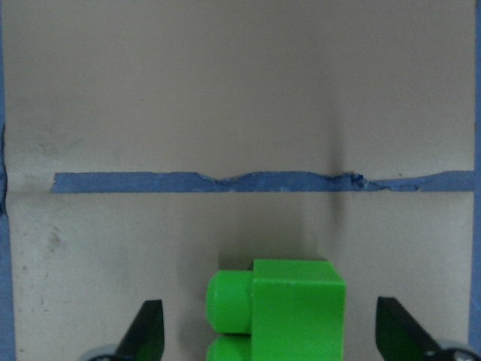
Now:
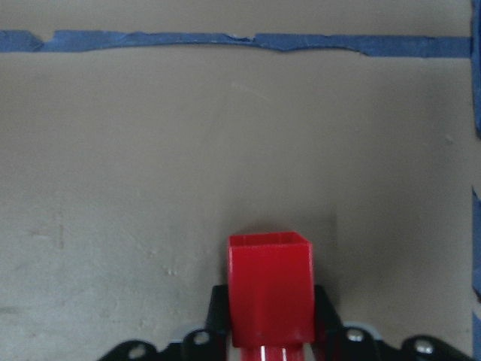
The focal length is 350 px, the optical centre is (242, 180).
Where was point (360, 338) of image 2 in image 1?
on the gripper
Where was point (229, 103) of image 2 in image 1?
out of view
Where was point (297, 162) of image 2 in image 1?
out of view
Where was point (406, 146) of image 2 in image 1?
out of view
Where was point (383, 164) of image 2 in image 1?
out of view
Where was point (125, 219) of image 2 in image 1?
out of view
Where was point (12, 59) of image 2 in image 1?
out of view
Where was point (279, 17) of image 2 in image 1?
out of view
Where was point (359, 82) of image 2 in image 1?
out of view
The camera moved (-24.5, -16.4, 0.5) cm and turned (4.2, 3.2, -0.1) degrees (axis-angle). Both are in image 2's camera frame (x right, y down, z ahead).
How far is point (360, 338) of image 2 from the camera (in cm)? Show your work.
Match in image 1: it moves with the camera, so can't triangulate
Depth by eye: about 11.0 cm
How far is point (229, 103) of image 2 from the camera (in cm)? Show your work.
Match in image 1: out of view, so can't triangulate
Depth by eye: about 16.1 cm
